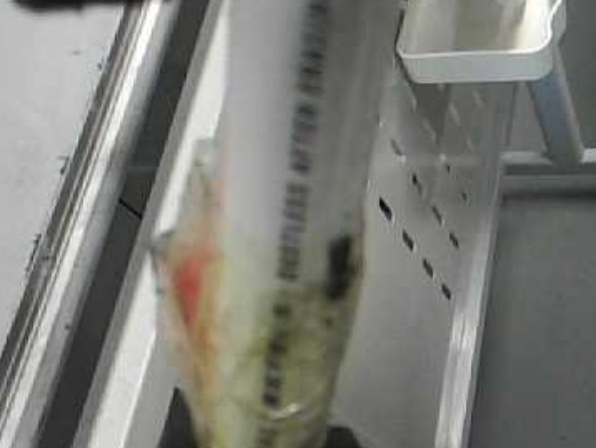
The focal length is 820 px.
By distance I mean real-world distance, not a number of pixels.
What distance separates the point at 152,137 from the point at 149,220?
0.028 m

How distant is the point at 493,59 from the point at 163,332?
40.5cm

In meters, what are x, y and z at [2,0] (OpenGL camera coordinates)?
(-0.076, 0.057, -0.211)

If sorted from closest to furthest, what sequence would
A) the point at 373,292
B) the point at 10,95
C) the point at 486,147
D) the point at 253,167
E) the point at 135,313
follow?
the point at 253,167 → the point at 10,95 → the point at 135,313 → the point at 373,292 → the point at 486,147

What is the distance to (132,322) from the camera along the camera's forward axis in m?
0.265

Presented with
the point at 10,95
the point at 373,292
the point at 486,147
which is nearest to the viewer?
the point at 10,95

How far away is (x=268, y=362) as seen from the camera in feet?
0.292

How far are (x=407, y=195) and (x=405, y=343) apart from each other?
91mm

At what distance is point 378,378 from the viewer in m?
0.467

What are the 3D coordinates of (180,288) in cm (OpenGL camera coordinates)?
(-1.4, -0.8, -9.5)

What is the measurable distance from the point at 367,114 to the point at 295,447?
4.1 cm

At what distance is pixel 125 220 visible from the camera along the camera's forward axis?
0.259 m

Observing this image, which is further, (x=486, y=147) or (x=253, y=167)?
(x=486, y=147)

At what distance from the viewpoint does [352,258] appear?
3.39 inches

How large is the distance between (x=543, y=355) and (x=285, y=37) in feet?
3.161

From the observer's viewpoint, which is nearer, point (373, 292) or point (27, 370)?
point (27, 370)

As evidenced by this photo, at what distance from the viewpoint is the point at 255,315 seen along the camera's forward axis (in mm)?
86

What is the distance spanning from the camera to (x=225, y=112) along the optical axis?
0.080 metres

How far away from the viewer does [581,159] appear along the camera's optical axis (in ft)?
3.388

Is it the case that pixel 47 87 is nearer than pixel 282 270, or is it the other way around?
pixel 282 270

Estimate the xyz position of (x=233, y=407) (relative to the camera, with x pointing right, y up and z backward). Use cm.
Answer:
(-0.7, -2.1, -9.4)

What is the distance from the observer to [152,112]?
0.881 feet
